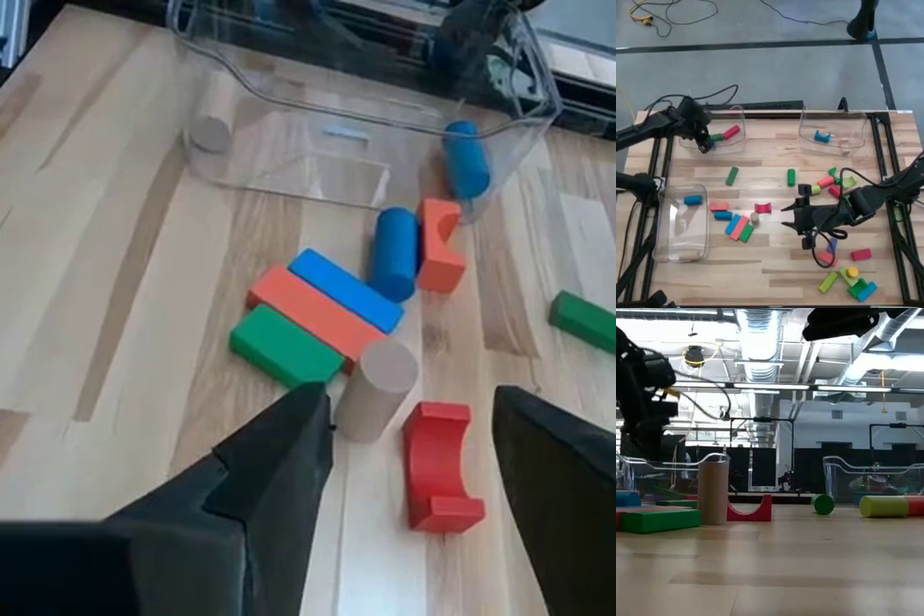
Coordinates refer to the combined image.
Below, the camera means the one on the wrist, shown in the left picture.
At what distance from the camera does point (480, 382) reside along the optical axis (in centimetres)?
34.0

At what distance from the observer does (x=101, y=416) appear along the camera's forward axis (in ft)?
0.955

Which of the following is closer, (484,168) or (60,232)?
(60,232)

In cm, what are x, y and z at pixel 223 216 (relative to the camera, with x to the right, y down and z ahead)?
(-5.7, -6.2, 38.6)

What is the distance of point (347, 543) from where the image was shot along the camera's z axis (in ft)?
0.892

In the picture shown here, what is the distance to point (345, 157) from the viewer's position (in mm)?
396

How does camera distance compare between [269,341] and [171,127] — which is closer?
[269,341]

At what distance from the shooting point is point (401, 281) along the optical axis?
34.7 cm

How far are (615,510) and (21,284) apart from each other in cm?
33.5

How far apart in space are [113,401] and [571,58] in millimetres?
606

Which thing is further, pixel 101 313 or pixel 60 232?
pixel 60 232

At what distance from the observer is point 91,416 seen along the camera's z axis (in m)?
0.290

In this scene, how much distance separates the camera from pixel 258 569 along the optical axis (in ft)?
0.222

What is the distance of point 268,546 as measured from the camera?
71 mm

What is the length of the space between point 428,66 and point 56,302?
0.392 metres

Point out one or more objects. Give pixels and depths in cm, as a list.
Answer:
- plain wood cylinder [379,389]: 26.0 cm
- red arch [442,462]: 29.4 cm

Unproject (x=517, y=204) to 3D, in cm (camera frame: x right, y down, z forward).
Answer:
(17.6, -8.7, 45.0)

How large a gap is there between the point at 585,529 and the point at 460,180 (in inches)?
14.96
